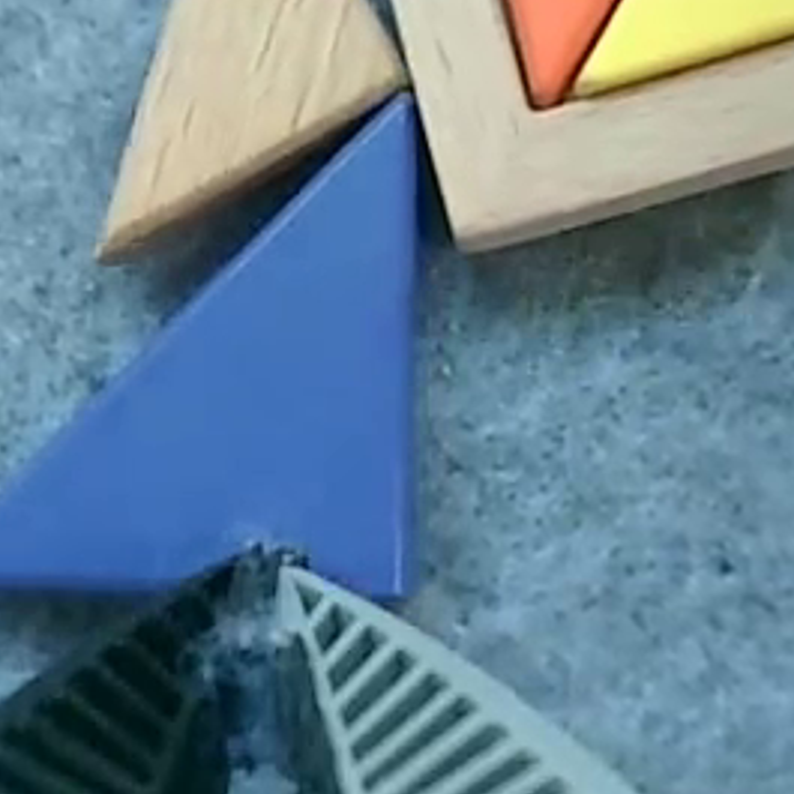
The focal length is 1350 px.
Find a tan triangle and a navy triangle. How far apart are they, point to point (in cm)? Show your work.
Tan triangle: pixel (259, 28), depth ≈ 12.5 cm
Navy triangle: pixel (232, 402), depth ≈ 12.2 cm
Gap across the image ≈ 3.5 cm
Depth gap = 12.5 - 12.2 = 0.3 cm
Total distance = sqrt(gap across the image^2 + depth gap^2) = sqrt(3.5^2 + 0.3^2) = 3.5 cm
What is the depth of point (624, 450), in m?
0.13
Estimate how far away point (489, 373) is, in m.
0.13
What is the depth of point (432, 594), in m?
0.13
